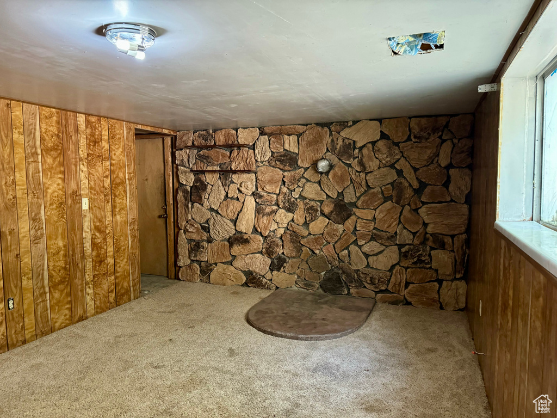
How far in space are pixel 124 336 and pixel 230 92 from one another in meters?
2.11

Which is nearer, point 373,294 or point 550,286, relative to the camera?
point 550,286

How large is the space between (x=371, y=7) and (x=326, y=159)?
102 inches

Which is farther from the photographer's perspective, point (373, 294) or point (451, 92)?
point (373, 294)

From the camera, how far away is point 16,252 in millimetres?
2736

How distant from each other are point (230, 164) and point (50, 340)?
2.44 m

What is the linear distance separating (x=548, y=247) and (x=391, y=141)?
248 cm

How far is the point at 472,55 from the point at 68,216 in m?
3.19

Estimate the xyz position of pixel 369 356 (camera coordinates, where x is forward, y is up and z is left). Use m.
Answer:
(2.60, -1.06, -0.65)

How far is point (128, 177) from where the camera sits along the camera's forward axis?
12.2 ft

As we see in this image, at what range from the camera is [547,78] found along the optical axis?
1.76 metres

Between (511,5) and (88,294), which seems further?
(88,294)

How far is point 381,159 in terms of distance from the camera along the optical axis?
3.64 m

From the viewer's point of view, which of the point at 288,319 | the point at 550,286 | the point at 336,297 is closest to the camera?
the point at 550,286

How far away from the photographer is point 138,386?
7.29 ft

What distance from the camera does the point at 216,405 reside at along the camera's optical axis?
2.04 metres

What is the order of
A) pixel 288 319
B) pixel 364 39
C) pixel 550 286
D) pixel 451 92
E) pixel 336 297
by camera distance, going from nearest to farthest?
pixel 550 286 → pixel 364 39 → pixel 451 92 → pixel 288 319 → pixel 336 297

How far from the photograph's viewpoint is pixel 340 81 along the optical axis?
2.22 meters

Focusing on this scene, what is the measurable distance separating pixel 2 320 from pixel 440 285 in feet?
12.2

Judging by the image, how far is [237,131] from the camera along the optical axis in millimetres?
4215

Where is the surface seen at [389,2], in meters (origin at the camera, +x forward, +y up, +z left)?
(1.23, 0.70, -0.38)

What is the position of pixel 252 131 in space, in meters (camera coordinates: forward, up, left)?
(4.15, 0.88, 0.30)

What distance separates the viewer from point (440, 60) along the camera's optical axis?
183cm
